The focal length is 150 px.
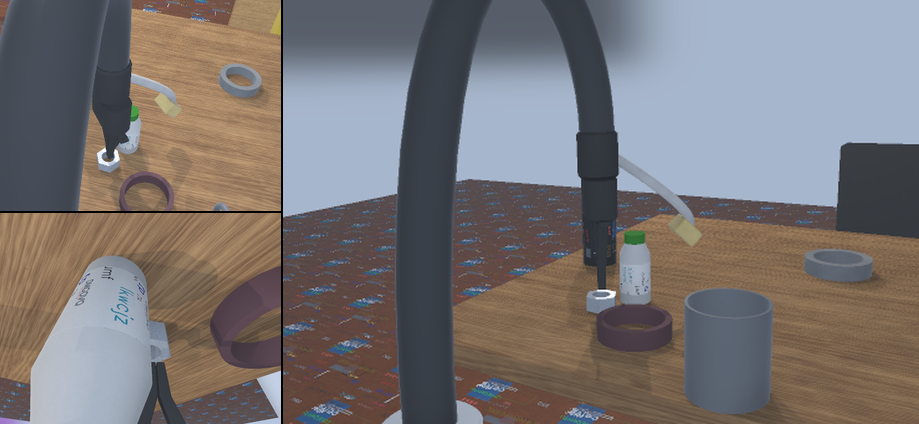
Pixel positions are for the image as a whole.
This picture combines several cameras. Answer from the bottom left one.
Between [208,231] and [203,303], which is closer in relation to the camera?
[208,231]

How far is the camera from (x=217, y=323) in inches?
4.67

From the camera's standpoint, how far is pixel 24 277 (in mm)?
102

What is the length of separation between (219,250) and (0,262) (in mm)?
135

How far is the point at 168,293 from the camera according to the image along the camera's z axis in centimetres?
11.1

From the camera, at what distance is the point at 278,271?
0.09m

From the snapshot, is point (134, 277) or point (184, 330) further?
point (184, 330)

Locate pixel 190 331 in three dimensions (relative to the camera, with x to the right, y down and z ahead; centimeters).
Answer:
(4.6, 1.2, 14.0)

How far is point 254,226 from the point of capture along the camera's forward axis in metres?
0.08

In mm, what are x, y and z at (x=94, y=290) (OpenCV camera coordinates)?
(-19, -12, 64)

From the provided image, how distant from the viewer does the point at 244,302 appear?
0.10 meters

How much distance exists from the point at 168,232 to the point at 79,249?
52 mm

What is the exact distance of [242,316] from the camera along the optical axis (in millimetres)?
96

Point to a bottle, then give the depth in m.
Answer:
(96, 352), 0.043 m

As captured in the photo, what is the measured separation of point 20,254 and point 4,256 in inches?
0.41

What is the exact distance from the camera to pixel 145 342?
59 millimetres

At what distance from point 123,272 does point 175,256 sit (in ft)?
0.12

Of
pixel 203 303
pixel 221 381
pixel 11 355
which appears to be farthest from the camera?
pixel 221 381
